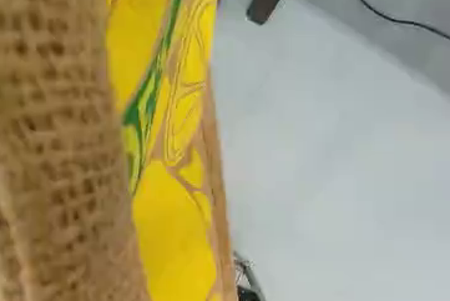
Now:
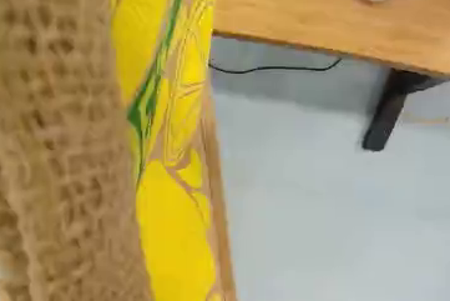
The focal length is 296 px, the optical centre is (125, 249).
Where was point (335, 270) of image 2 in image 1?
[383, 284]
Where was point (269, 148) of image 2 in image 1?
[380, 125]
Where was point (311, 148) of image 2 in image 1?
[425, 141]
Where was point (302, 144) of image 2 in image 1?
[418, 133]
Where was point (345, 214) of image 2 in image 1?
[424, 229]
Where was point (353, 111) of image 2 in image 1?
out of view
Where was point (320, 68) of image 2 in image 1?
out of view
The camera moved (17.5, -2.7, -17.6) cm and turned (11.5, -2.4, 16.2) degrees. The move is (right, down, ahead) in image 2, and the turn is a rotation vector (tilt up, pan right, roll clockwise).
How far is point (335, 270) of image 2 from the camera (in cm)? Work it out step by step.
Match in image 1: (383, 284)
Lens distortion: too large to triangulate
Estimated depth ≈ 120.7 cm
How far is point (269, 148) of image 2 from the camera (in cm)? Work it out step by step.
Match in image 1: (380, 125)
Lens distortion: too large to triangulate
Estimated depth ≈ 115.8 cm
